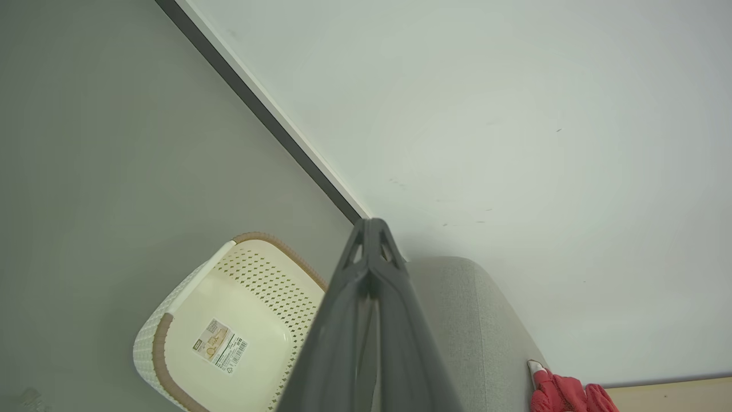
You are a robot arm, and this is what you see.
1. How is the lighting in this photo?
The lighting is soft and fairly even, with a slightly hazy, washed-out look.
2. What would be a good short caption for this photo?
Robot gripper above an empty laundry basket
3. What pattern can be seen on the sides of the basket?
The sides of the basket have rows of small holes.
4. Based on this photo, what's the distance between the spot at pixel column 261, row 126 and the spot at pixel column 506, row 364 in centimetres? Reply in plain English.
~78.1 cm
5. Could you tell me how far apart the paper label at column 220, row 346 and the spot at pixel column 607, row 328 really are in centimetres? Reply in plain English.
About 126.8 cm, straight-line.
